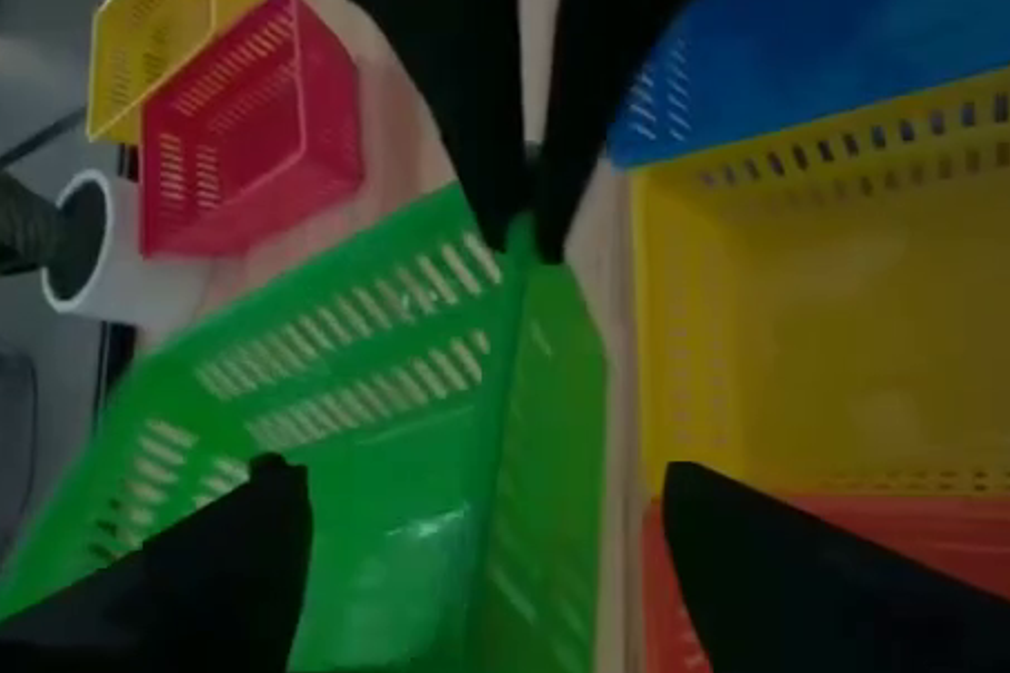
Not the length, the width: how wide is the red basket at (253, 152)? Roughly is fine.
7 inches.
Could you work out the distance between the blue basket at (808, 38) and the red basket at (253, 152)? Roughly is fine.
13 inches.
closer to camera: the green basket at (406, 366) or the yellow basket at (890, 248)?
The green basket.
